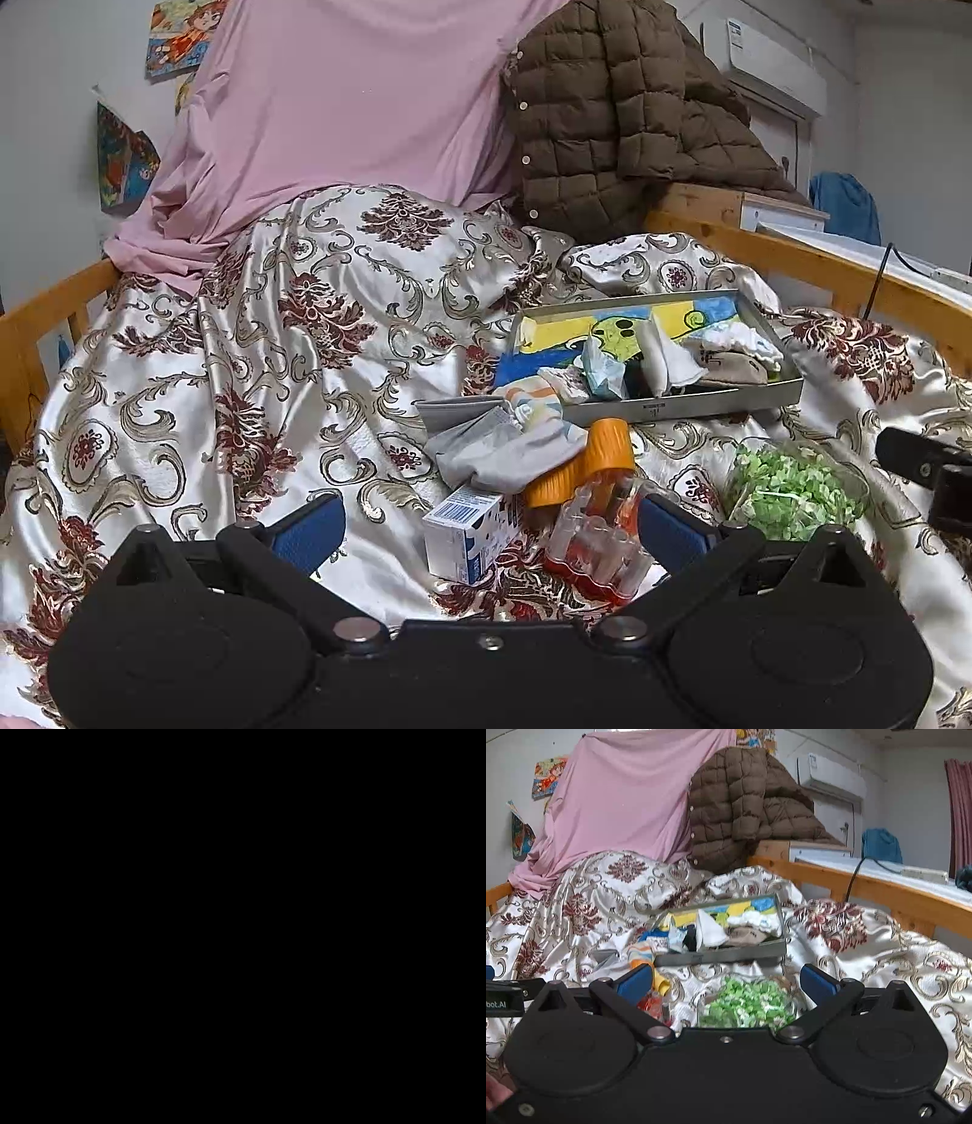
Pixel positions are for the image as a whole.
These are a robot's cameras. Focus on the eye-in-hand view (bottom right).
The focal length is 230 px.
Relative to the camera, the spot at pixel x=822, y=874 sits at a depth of 525 millimetres.
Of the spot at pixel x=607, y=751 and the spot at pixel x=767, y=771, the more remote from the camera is the spot at pixel x=607, y=751.
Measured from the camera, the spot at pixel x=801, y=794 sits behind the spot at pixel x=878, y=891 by 536 millimetres.
